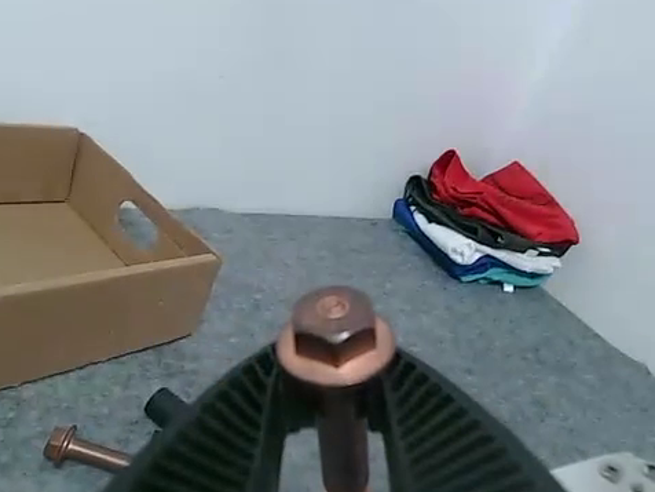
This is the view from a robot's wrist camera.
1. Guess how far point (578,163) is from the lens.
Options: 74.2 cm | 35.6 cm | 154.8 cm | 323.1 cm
74.2 cm
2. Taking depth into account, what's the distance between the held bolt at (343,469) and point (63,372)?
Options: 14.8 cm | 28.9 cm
28.9 cm
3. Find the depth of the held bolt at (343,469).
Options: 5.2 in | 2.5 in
5.2 in
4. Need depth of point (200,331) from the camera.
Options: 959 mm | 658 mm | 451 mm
451 mm
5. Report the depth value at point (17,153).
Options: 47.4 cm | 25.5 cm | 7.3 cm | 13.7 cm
47.4 cm
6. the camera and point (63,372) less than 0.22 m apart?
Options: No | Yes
No
